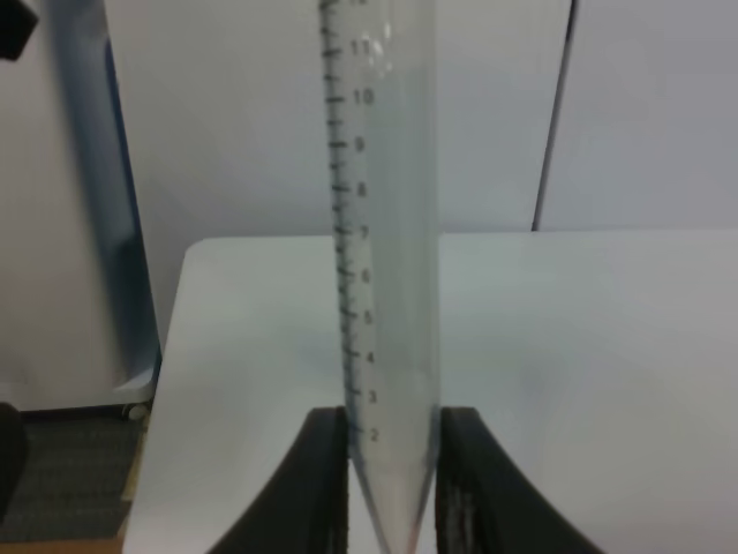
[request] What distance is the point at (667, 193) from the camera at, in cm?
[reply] Roughly 66.1 cm from the viewpoint.
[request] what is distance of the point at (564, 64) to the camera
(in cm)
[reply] 57.9 cm from the camera.
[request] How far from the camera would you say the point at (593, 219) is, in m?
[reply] 0.671 m or so.
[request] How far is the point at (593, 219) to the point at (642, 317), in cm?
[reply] Estimated: 14.7 cm.
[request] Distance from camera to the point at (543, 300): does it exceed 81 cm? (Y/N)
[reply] N
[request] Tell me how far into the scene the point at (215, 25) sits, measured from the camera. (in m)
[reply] Around 0.549 m.
